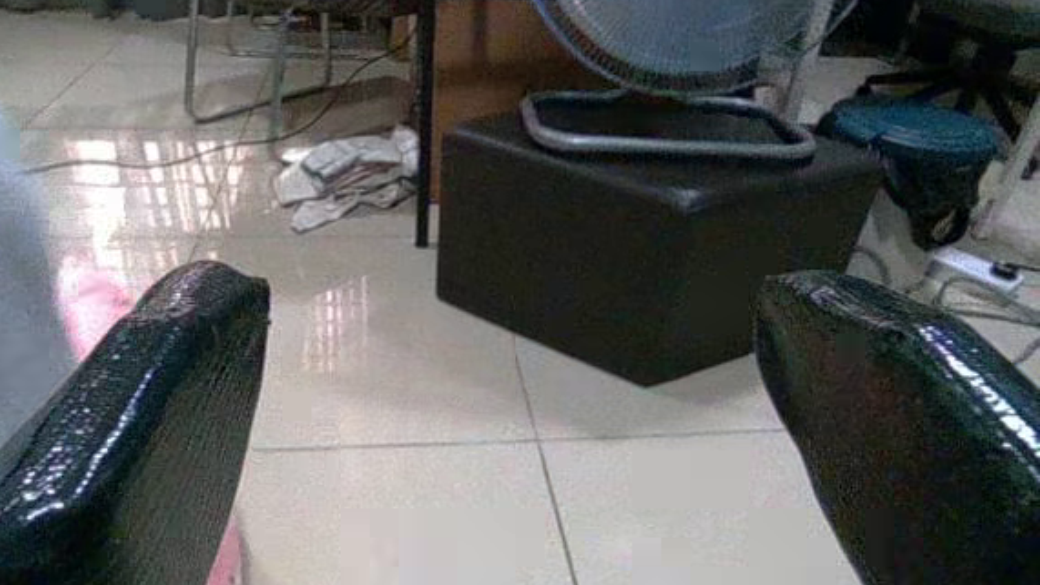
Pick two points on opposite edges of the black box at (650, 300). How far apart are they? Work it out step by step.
True size ≈ 31.7 cm
Opposite edges: (643, 383), (662, 160)
Size in the image = √((662 - 643)² + (383 - 160)²) = 224 px
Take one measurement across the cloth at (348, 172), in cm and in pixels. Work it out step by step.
True size ≈ 14.1 cm
Opposite edges: (340, 141), (358, 206)
Size in the image = √((358 - 340)² + (206 - 141)²) = 67 px
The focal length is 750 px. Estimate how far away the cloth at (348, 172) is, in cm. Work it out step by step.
Distance = focal length × true size / size in the image = 750 × 14.1 / 67 = 157.8 cm
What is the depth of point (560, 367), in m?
1.10
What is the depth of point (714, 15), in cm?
95.4
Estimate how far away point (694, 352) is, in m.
1.06
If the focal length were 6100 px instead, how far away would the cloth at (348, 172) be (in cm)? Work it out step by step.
Distance = focal length × true size / size in the image = 6100 × 14.1 / 67 = 1283.7 cm
